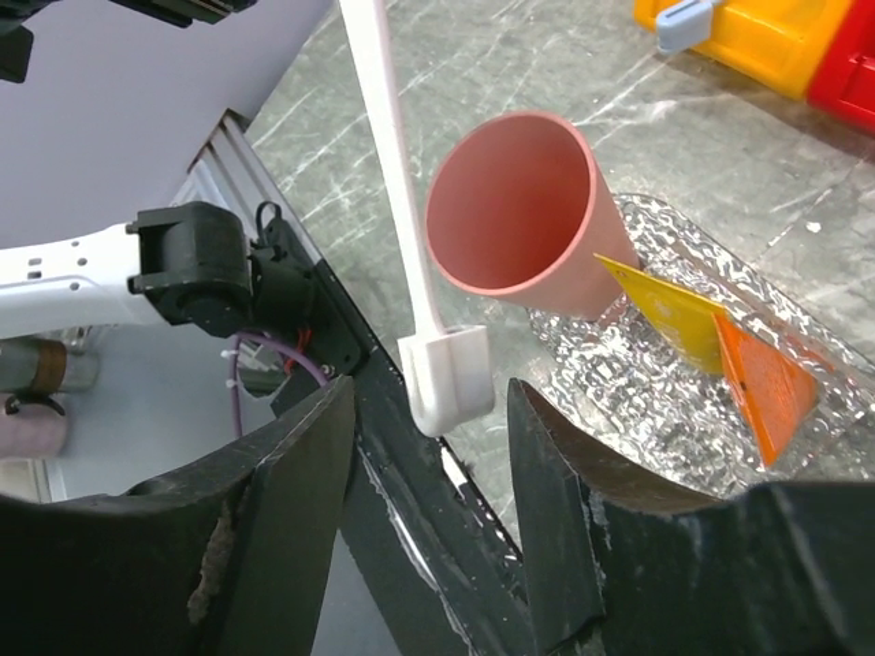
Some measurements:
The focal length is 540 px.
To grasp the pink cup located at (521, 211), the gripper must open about 0.098 metres.
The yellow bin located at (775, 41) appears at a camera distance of 0.275 metres.
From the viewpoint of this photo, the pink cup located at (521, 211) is 0.307 metres away.
